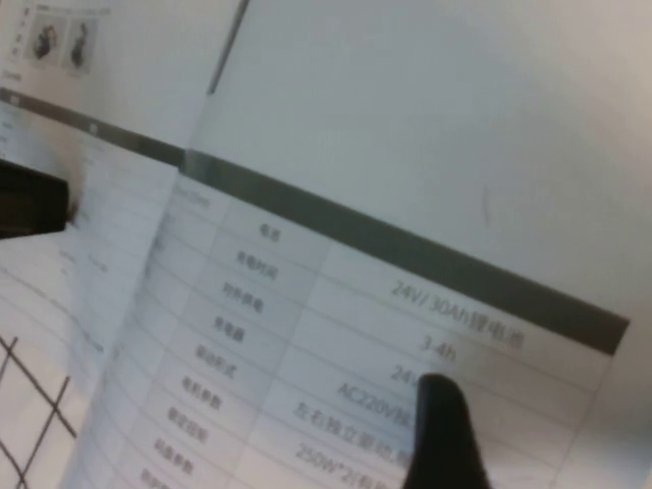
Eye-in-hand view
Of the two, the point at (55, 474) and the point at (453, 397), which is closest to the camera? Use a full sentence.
In the comparison between the point at (55, 474) and the point at (453, 397), the closer to the camera is the point at (453, 397).
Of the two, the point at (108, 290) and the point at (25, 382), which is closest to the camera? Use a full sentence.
In the comparison between the point at (108, 290) and the point at (25, 382), the closer to the camera is the point at (108, 290).
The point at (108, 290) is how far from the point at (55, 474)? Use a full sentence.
The segment joining the point at (55, 474) and the point at (108, 290) has a length of 9.6 centimeters.
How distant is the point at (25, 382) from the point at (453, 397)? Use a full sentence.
In the real scene, the point at (453, 397) and the point at (25, 382) are separated by 26.3 centimeters, point to point.
